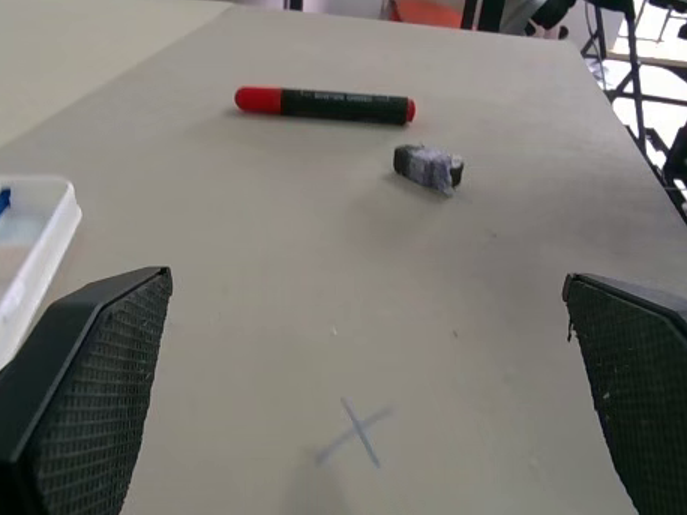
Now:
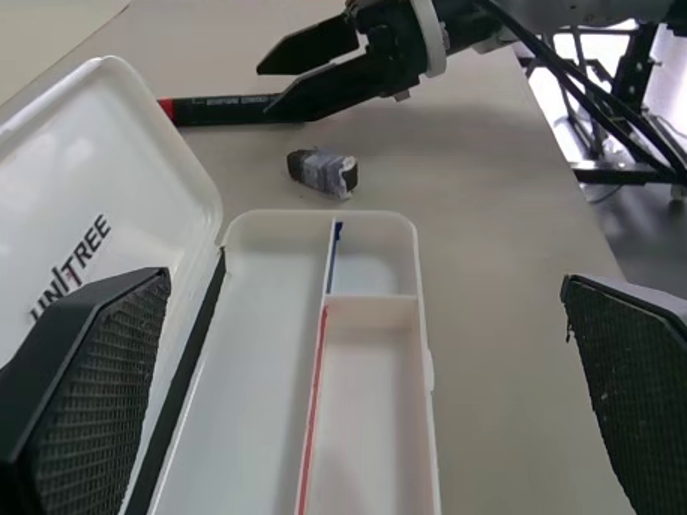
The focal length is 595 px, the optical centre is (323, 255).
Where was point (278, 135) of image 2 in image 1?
[379, 134]
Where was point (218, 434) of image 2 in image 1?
[343, 377]
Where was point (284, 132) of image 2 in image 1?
[385, 132]
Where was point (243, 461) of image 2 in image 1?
[369, 404]
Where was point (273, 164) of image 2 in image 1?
[374, 159]
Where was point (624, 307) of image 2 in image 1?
on the gripper
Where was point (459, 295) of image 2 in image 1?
hidden
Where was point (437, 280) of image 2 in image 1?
[544, 275]
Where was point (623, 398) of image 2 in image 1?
on the gripper
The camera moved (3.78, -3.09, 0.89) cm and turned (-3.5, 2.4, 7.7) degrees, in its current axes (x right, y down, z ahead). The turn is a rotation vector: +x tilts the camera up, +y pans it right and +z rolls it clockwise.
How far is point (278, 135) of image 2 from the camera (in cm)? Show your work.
Same point in image 1: (379, 134)
Lens distortion: small
Without the rotation = (379, 134) rotated by (3.5, -2.4, -7.7) degrees = (335, 91)
Parallax in x = 335 - 278 = 57 px
Pixels from centre = 335 - 323 = 12 px
Depth = (focal length · move right - pixels from centre · move ahead) / parallax = (595 · 3.78 - 12 · 0.89) / 57 = (2249.1 - 10.68) / 57 = 2238.42 / 57 = 39.3 cm
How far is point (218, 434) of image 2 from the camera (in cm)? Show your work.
Same point in image 1: (343, 377)
Lens distortion: small
Without the rotation = (343, 377) rotated by (3.5, -2.4, -7.7) degrees = (332, 337)
Parallax in x = 332 - 218 = 114 px
Pixels from centre = 332 - 323 = 9 px
Depth = (focal length · move right - pixels from centre · move ahead) / parallax = (595 · 3.78 - 9 · 0.89) / 114 = (2249.1 - 8.01) / 114 = 2241.09 / 114 = 19.7 cm
